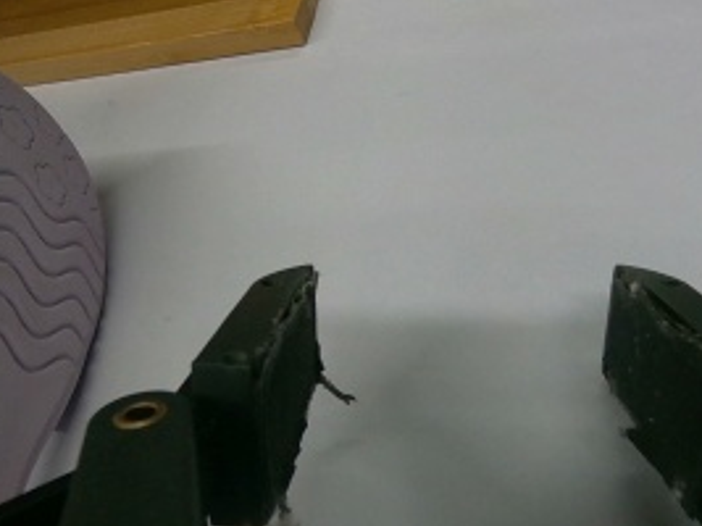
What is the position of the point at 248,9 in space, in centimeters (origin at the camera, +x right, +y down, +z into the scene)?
(-3.5, -8.8, 20.3)

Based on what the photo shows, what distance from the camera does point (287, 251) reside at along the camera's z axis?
149 millimetres

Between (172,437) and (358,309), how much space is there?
73 millimetres

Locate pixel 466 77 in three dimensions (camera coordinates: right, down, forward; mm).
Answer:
(34, -54, 164)

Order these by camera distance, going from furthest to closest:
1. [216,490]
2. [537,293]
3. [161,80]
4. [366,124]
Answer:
[161,80] > [366,124] > [537,293] > [216,490]

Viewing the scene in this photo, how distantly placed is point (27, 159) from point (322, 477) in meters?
0.101

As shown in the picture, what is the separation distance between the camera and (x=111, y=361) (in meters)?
0.147

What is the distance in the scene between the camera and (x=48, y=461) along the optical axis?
130 mm

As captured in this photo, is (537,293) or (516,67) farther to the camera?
(516,67)

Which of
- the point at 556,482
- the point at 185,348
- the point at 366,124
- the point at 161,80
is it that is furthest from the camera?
the point at 161,80

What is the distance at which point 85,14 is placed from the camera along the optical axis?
0.246 m

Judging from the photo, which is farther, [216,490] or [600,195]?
[600,195]

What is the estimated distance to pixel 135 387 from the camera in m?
0.140

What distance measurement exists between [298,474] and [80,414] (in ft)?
0.193

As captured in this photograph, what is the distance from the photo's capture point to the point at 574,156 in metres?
0.137

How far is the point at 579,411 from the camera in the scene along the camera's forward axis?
104 millimetres

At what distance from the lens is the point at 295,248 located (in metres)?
0.149

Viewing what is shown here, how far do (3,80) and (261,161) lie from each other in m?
0.064

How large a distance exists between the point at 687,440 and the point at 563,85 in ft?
0.362

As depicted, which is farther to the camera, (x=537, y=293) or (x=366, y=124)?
(x=366, y=124)

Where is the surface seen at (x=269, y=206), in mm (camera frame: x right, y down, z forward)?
(-22, -15, 160)

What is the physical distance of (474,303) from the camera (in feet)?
0.407
